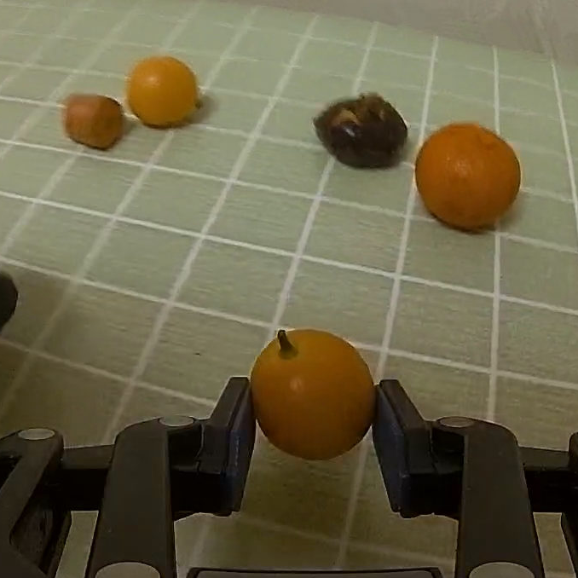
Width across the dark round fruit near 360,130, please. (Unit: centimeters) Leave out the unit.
3.8
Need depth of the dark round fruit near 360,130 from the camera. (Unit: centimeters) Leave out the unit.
26.9
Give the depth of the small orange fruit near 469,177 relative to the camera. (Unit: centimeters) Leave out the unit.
23.7
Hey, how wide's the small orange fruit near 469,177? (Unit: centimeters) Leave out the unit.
4.2
